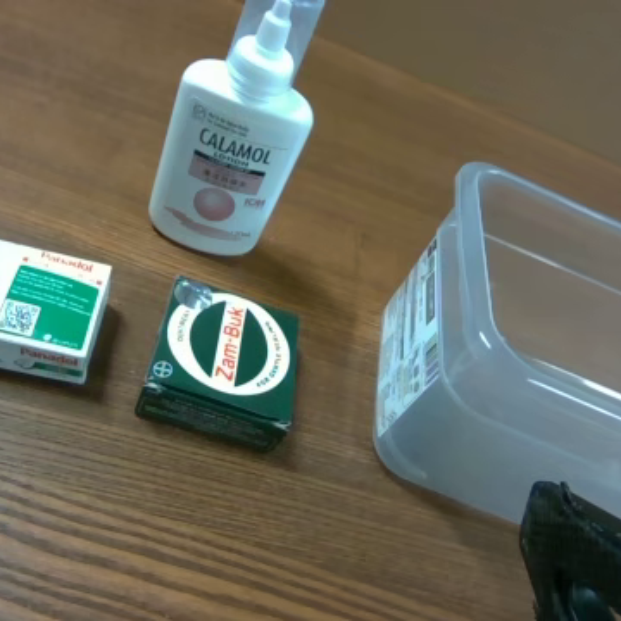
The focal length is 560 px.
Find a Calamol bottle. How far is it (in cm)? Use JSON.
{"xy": [242, 118], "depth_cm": 24.3}
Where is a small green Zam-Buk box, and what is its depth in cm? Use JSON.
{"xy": [218, 382], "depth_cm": 22.8}
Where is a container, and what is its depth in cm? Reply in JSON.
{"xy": [594, 364], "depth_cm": 33.4}
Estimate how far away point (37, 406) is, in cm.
22.5
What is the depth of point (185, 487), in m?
0.224
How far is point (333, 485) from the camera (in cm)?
24.6
